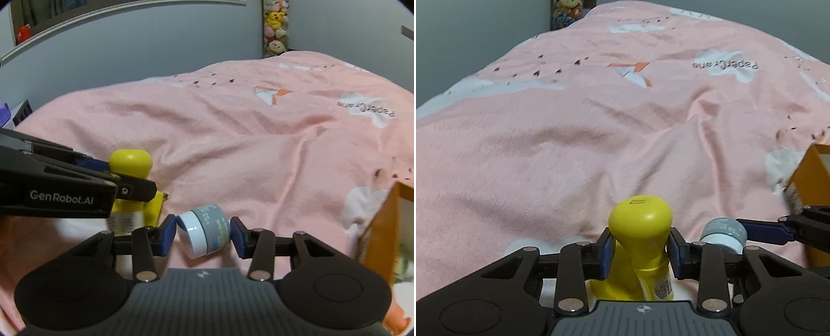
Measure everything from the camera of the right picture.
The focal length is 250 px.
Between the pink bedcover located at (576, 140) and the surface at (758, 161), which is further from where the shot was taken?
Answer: the surface at (758, 161)
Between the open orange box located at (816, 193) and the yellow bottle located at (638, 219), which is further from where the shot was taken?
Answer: the open orange box
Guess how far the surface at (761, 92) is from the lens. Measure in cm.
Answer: roughly 47.9 centimetres
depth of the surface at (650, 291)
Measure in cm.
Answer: roughly 13.7 centimetres
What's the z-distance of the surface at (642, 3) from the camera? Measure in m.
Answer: roughly 0.960 metres
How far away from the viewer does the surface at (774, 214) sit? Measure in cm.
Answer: roughly 26.3 centimetres
